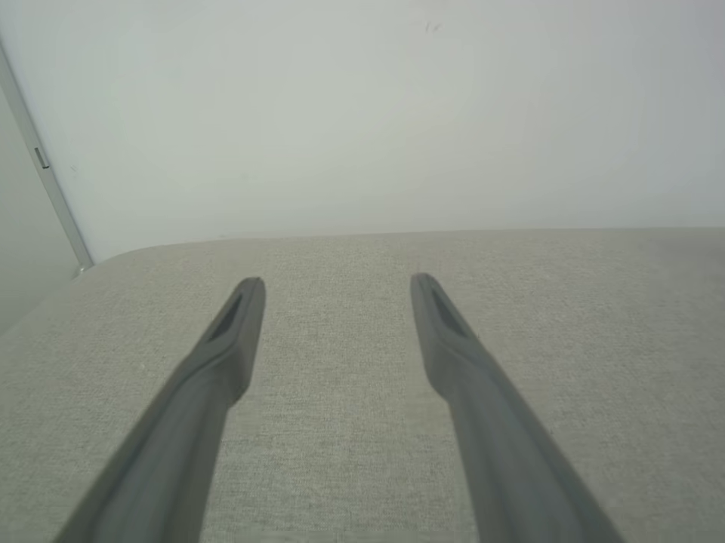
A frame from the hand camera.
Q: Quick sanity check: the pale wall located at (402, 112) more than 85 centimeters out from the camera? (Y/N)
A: N
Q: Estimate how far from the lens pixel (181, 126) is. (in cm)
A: 60.4
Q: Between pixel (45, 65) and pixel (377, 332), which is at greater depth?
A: pixel (45, 65)
